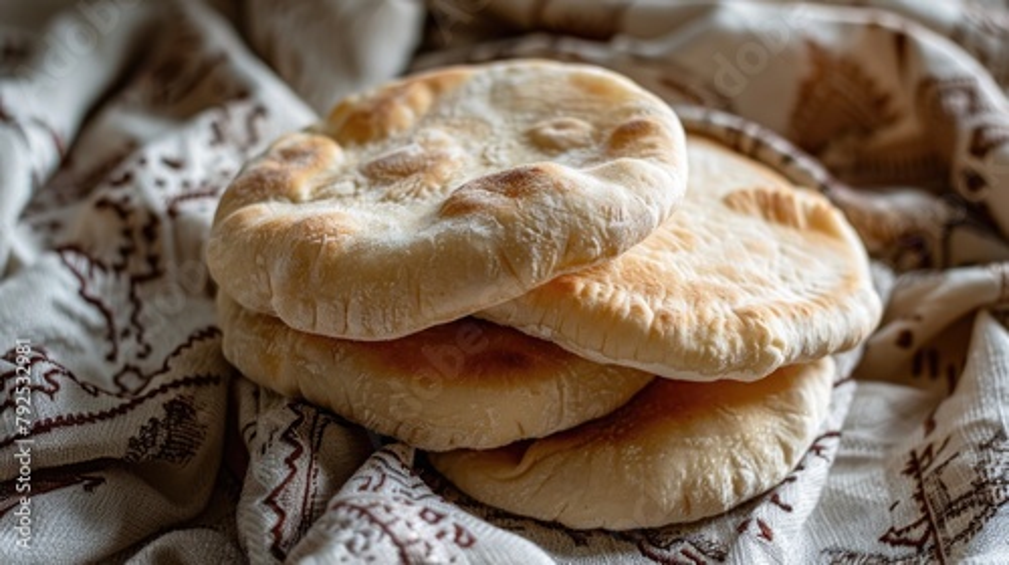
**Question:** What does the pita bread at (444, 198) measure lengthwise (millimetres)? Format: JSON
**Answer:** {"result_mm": 156}

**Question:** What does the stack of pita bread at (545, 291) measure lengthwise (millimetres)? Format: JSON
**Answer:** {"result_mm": 209}

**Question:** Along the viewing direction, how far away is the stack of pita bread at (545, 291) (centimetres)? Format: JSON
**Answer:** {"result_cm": 54}

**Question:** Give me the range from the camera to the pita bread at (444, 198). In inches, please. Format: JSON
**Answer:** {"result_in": 22}

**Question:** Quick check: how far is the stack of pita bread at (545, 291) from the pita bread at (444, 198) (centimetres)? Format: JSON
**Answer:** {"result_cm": 5}

